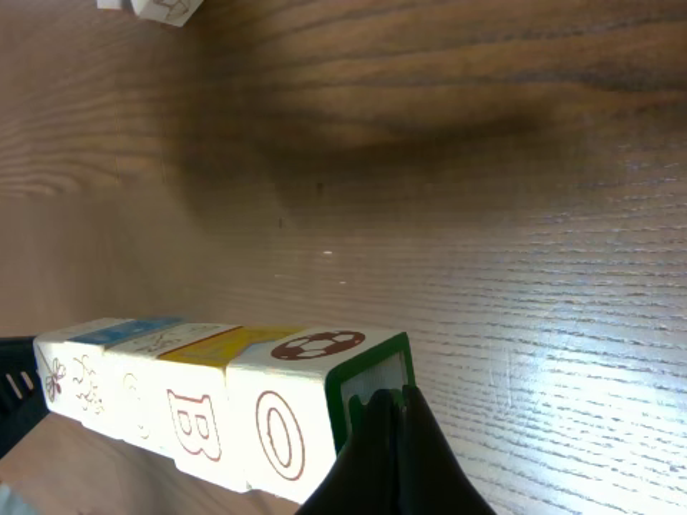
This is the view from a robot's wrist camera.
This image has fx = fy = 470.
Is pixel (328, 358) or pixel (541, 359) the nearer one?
pixel (328, 358)
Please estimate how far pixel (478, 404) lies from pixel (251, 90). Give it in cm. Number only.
20.4
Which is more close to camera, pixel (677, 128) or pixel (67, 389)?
pixel (677, 128)
